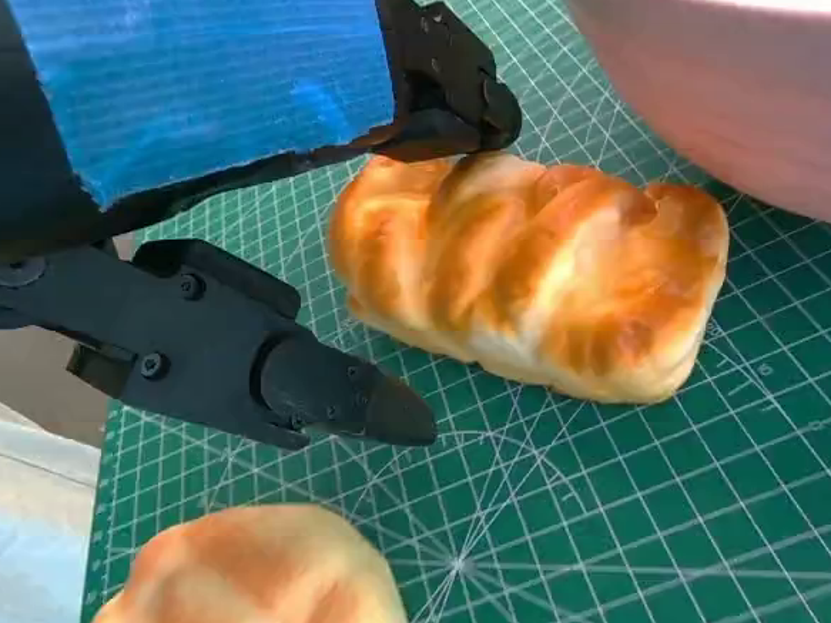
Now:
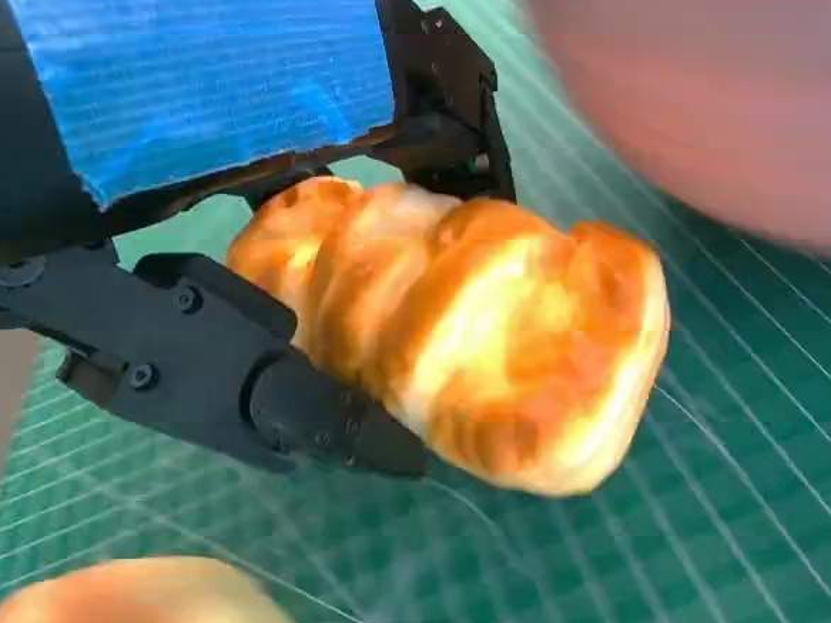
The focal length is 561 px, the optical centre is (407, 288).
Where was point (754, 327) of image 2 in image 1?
[767, 292]
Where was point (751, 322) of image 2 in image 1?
[764, 288]
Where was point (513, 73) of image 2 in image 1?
[527, 36]
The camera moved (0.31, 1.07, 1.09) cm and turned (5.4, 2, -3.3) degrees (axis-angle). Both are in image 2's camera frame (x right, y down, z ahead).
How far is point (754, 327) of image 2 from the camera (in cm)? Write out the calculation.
Same point in image 1: (767, 292)
Lens distortion: small
With the camera's turn undone = (767, 292) rotated by (-5.4, -2, 3.3) degrees = (740, 364)
Disparity in y = 364 - 327 = 37 px
Pixels from centre = 364 - 288 = 76 px
Depth = (focal length * move down - pixels from centre * move ahead) / disparity = (561 * 1.07 - 76 * 1.09) / 37 = (600.27 - 82.84) / 37 = 517.43 / 37 = 14.0 cm
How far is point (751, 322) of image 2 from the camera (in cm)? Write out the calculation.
Same point in image 1: (764, 288)
Lens distortion: small
With the camera's turn undone = (764, 288) rotated by (-5.4, -2, 3.3) degrees = (737, 360)
Disparity in y = 360 - 322 = 38 px
Pixels from centre = 360 - 288 = 72 px
Depth = (focal length * move down - pixels from centre * move ahead) / disparity = (561 * 1.07 - 72 * 1.09) / 38 = (600.27 - 78.48) / 38 = 521.79 / 38 = 13.7 cm
